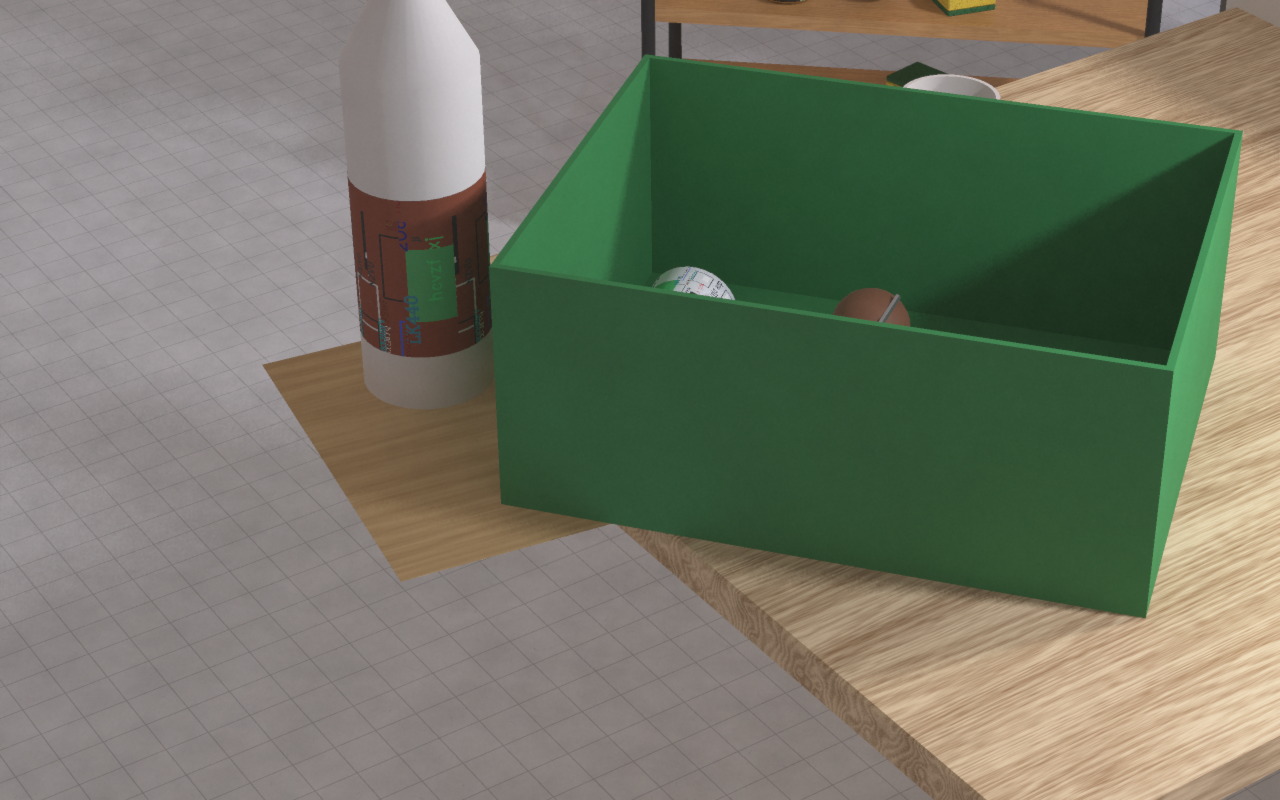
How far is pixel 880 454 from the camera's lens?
1.553 metres

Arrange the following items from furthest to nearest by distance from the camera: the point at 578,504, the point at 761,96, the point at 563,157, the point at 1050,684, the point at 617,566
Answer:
the point at 563,157 > the point at 617,566 > the point at 761,96 > the point at 578,504 > the point at 1050,684

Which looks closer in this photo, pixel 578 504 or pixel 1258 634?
pixel 1258 634

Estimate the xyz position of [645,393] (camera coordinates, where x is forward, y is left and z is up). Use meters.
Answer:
(1.582, -0.003, 0.004)

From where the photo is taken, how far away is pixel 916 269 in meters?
1.825

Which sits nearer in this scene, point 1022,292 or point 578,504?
point 578,504

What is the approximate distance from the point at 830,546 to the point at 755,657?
924mm

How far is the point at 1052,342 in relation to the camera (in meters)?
1.808

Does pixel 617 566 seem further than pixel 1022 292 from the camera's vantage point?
Yes

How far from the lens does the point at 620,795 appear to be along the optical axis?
7.708 feet

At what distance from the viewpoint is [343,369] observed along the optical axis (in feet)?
5.892

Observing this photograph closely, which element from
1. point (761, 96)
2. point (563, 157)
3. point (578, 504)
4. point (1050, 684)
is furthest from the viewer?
point (563, 157)

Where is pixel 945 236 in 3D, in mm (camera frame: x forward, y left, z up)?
(1805, -206, 110)

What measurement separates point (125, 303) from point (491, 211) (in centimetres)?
46.2

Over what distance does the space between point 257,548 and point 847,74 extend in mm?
965

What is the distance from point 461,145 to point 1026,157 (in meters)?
0.376

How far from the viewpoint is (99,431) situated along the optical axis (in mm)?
2850

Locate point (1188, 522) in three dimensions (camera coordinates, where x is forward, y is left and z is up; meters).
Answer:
(1.636, -0.336, -0.075)

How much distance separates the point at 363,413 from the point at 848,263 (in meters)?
0.352

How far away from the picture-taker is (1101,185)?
5.737 feet

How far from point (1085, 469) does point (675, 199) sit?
1.469 feet

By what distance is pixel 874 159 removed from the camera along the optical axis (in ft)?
5.875

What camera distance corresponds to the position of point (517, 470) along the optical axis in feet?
5.390
